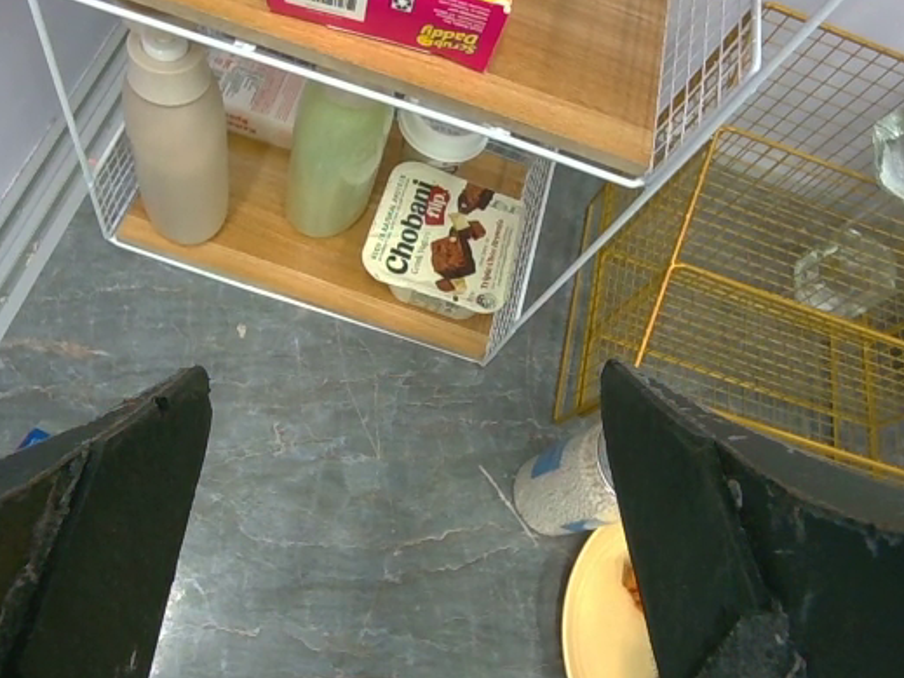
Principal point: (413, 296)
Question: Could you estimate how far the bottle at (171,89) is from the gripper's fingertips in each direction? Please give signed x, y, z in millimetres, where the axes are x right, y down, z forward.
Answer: (-133, -135, 232)

